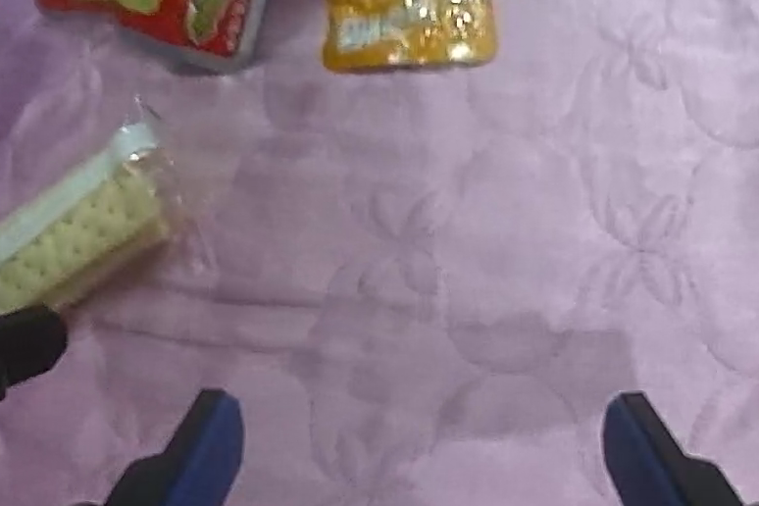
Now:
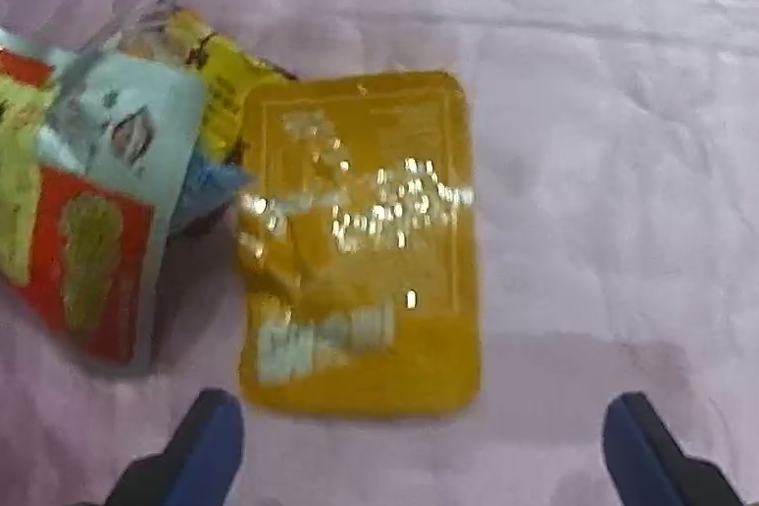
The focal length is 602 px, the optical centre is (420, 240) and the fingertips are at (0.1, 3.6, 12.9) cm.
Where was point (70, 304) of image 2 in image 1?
[192, 18]
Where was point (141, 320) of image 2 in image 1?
[250, 24]
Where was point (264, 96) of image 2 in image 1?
out of view
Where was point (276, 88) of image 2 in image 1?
out of view
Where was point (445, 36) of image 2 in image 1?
out of view
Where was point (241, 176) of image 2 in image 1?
out of view
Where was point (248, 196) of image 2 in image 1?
out of view
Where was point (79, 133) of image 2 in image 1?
out of view
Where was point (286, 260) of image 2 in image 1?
out of view
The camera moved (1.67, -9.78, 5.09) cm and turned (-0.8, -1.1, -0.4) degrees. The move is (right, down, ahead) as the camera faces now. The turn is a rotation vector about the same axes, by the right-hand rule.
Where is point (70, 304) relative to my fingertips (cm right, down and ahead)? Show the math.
In image 1: (192, 18)
Lens distortion: too large to triangulate
Depth by eye ~ 13.8 cm
Right of the camera ~ -9.2 cm
Down from the camera ~ 1.7 cm
Offset = (right, down, depth) - fingertips = (-9.2, 1.7, 13.8) - (0.1, 3.6, 12.9) = (-9.3, -1.9, 0.9) cm
Between the fingers? no
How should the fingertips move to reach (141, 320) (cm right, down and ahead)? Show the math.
In image 1: (250, 24)
Lens distortion: too large to triangulate
Depth by eye ~ 13.9 cm
Right of the camera ~ -7.0 cm
Down from the camera ~ 2.0 cm
Offset = (right, down, depth) - fingertips = (-7.0, 2.0, 13.9) - (0.1, 3.6, 12.9) = (-7.1, -1.6, 1.0) cm
Between the fingers? no
